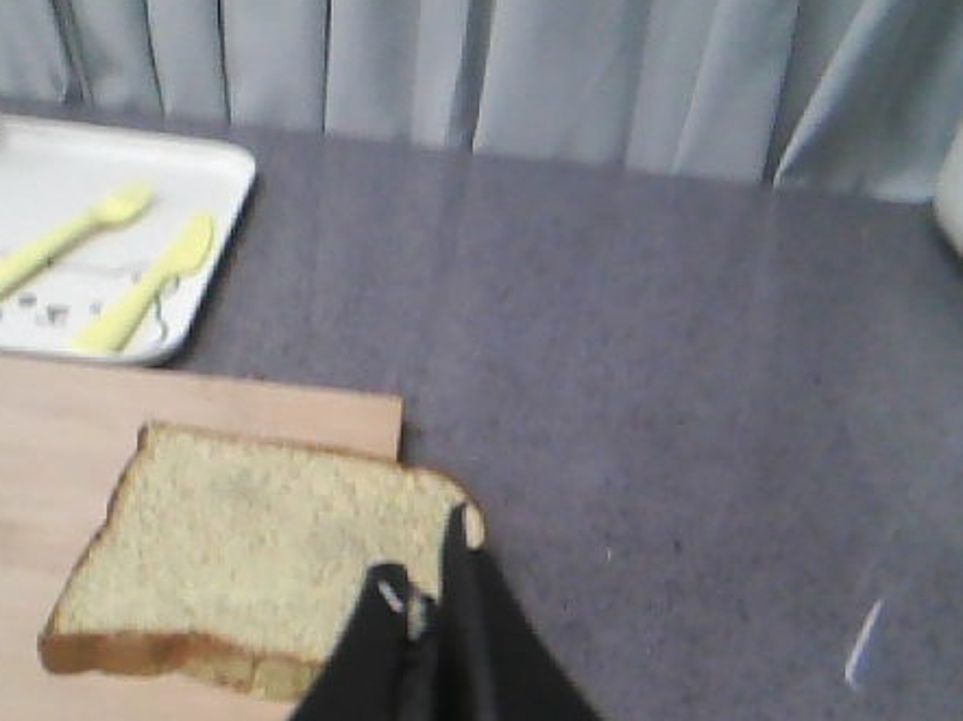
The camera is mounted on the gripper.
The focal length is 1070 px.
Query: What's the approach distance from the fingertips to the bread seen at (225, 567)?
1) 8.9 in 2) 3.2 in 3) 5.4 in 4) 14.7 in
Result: 1
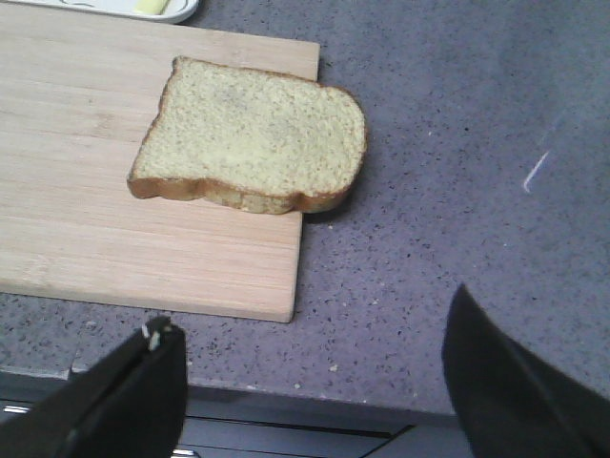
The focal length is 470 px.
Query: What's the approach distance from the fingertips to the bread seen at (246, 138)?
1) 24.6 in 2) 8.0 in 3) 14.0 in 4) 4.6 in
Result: 2
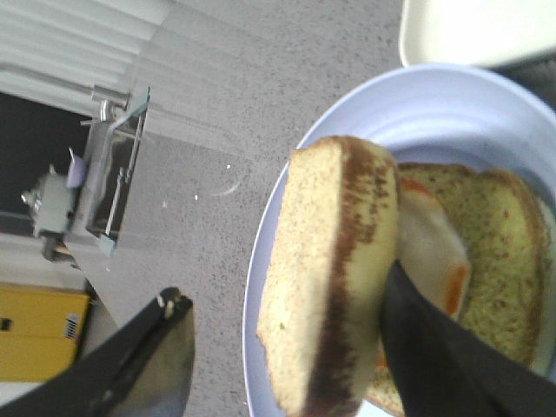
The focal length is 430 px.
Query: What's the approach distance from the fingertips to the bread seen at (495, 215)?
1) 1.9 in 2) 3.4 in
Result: 1
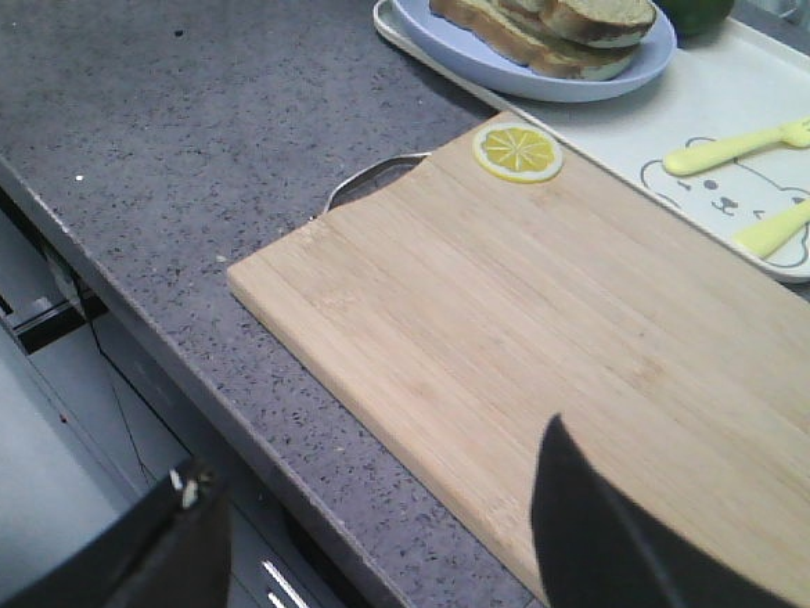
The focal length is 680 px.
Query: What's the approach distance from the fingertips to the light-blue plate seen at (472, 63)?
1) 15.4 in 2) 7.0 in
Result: 1
